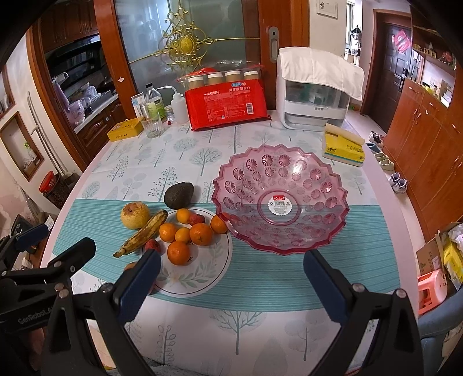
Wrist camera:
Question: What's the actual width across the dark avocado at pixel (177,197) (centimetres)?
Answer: 6.3

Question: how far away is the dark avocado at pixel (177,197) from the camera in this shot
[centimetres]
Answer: 36.9

